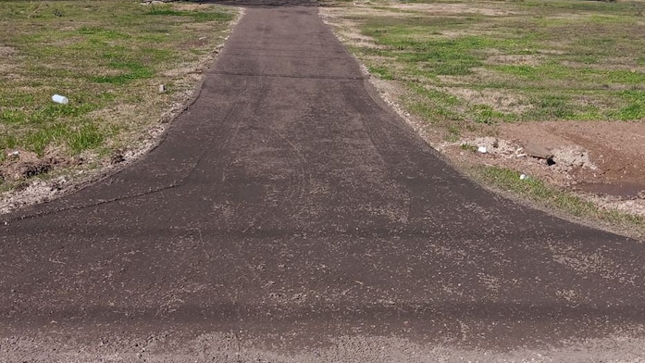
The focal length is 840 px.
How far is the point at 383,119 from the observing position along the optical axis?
13776 millimetres

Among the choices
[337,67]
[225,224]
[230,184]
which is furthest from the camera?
[337,67]

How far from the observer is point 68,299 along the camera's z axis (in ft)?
20.8

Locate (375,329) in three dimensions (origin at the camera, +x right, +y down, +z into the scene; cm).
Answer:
(38, 105, 593)

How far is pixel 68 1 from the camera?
131 feet

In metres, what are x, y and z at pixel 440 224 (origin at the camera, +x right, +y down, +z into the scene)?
(1.17, 0.43, 8.32)

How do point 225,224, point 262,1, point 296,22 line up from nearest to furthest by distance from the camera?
point 225,224, point 296,22, point 262,1

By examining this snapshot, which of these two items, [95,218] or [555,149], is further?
[555,149]

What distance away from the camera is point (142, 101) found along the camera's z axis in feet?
48.5

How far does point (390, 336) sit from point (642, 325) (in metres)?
1.88

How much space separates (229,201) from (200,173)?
122cm

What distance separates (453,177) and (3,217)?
5.10 meters

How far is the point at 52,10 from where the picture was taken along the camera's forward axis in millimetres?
33979

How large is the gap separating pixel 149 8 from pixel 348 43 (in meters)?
14.3

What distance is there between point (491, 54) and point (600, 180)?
12886 millimetres

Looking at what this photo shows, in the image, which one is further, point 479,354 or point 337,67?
point 337,67

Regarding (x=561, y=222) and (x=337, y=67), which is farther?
(x=337, y=67)

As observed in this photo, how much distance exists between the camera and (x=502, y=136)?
1291 cm

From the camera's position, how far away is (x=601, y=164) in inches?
465

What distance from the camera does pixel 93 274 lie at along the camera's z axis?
6.82m

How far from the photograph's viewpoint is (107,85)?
16457 millimetres

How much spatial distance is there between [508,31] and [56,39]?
616 inches

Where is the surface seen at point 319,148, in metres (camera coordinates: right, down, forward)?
(-0.04, -0.45, 11.62)
